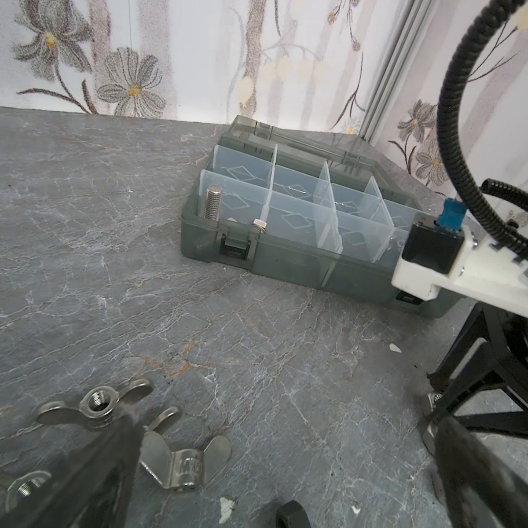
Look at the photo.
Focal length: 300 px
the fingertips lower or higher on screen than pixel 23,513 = higher
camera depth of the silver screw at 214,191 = 283 mm
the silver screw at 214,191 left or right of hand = left
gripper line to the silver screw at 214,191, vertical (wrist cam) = up: 15 mm
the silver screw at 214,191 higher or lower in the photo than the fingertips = higher
